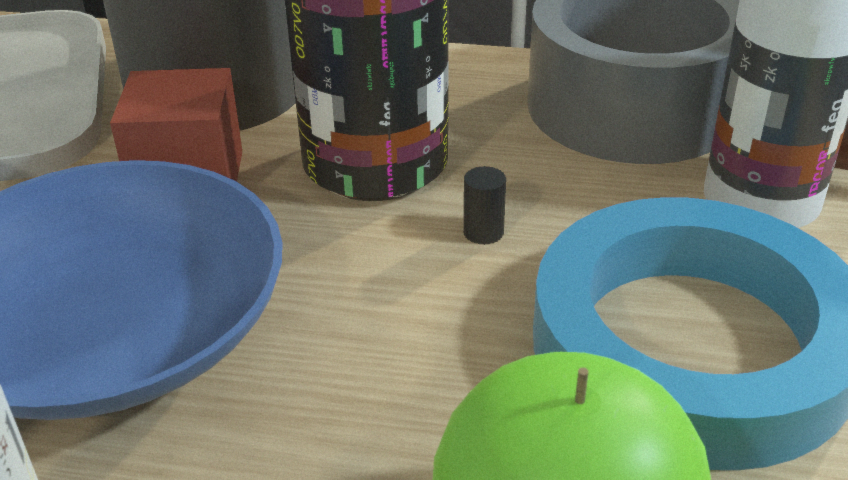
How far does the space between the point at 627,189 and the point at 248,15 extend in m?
0.182

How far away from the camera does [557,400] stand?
244mm

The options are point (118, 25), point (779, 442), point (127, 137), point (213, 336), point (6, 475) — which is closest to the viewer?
point (6, 475)

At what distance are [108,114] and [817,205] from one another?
1.068 ft

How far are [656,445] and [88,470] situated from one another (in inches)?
7.04

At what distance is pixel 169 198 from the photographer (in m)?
0.395

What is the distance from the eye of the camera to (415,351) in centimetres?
35.3

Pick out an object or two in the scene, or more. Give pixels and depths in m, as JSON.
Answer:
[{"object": "bowl", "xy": [126, 283], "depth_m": 0.379}]

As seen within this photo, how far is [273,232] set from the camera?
35.8 cm

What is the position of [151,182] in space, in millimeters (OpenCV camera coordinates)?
(-108, -23, 396)

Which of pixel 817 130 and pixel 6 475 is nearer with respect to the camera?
pixel 6 475

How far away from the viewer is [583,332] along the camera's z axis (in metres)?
0.325

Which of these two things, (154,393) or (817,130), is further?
(817,130)

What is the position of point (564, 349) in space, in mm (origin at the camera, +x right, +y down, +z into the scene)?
(45, 35, 320)

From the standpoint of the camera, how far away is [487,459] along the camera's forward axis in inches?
9.47

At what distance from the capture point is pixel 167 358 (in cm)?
34.7

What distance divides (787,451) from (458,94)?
9.85 inches

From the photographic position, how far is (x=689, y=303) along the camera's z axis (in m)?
0.371
